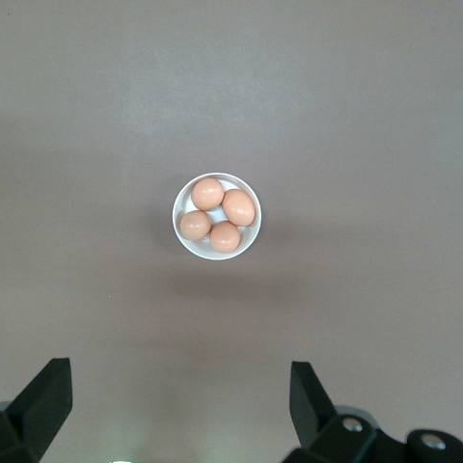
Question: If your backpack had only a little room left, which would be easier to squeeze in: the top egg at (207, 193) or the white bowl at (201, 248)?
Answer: the top egg

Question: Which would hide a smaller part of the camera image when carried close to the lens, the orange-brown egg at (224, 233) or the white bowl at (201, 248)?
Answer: the orange-brown egg

